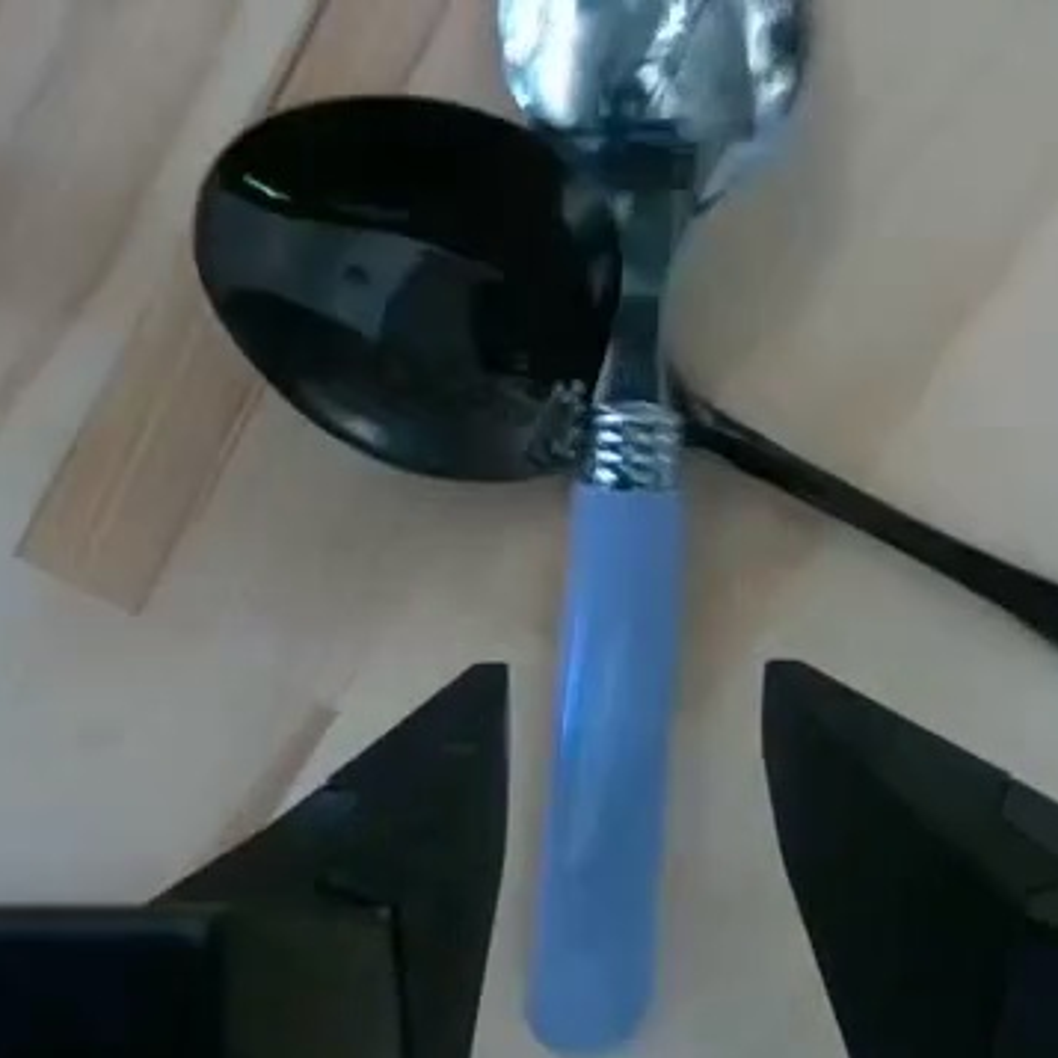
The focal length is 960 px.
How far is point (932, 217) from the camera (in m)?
0.121
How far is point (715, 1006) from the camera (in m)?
0.155
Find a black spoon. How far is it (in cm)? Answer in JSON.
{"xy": [404, 232], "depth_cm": 10.0}
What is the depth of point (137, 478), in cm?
11.4
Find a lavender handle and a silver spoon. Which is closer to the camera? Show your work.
Lavender handle: pixel (594, 952), depth ≈ 12.9 cm
Silver spoon: pixel (653, 84), depth ≈ 10.0 cm
Compare the depths: 10.0 < 12.9
Closer: silver spoon
